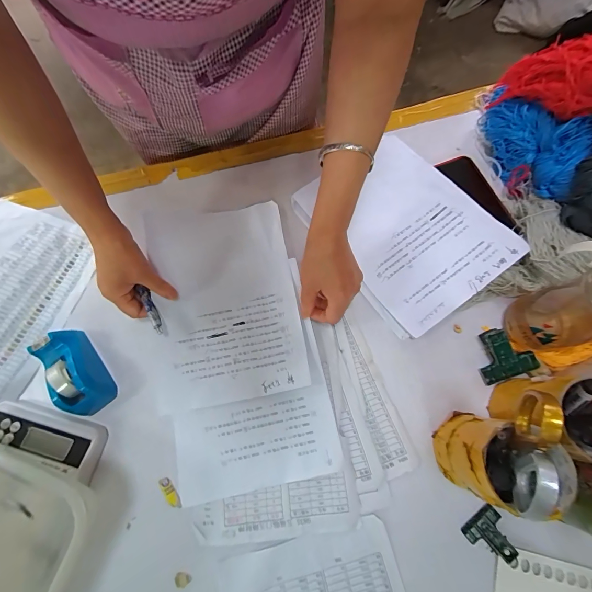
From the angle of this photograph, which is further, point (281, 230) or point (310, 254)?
point (281, 230)

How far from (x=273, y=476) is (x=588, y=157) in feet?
1.889

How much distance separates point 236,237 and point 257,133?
19.2 cm

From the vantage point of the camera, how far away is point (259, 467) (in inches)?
15.83

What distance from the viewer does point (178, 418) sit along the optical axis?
41.9cm

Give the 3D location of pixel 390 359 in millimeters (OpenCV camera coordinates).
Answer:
(133, 89, 441)

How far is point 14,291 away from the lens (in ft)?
1.527

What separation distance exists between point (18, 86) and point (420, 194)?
52.2 cm

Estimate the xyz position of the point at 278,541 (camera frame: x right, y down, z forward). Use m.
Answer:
(-0.021, 0.295, 0.377)

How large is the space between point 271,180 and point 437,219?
28.0cm

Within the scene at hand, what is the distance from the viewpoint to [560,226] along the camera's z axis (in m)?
0.428

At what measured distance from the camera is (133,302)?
1.406ft

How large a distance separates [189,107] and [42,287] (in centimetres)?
34.9

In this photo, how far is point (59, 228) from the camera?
513 millimetres

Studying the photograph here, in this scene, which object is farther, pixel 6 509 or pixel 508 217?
pixel 508 217

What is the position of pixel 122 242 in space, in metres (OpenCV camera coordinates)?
(-0.216, -0.067, 0.389)

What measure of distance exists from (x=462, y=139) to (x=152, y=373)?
2.105 feet

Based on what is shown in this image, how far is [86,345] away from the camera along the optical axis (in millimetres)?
449

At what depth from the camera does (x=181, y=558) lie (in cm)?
38.1

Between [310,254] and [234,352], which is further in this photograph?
[234,352]

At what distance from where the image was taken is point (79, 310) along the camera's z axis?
0.477 meters
